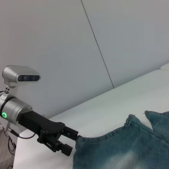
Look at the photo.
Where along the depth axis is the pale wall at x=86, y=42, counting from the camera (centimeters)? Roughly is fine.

81

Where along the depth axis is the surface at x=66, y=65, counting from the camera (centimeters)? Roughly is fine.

81

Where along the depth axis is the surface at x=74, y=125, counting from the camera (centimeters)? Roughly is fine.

66

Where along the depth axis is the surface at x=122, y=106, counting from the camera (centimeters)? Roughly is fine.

65

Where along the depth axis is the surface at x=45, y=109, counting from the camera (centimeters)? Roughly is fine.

83

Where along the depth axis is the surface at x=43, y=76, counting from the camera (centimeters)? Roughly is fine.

80

